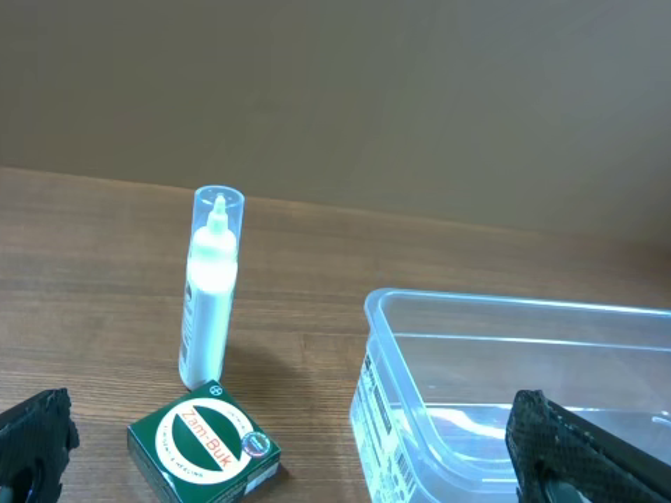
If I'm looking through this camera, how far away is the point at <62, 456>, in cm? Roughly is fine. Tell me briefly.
Relative to the camera, the point at <62, 456> sits at a depth of 9 cm.

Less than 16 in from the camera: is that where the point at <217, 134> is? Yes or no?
No.

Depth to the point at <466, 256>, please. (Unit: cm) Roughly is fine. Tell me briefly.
The point at <466, 256> lies at roughly 60 cm from the camera.

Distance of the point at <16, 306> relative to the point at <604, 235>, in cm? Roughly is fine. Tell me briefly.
The real-world distance between the point at <604, 235> and the point at <16, 306> is approximately 80 cm.

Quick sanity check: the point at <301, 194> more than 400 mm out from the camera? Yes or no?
Yes.

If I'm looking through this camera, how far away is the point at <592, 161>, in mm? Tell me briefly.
From the lens, the point at <592, 161> is about 680 mm away.

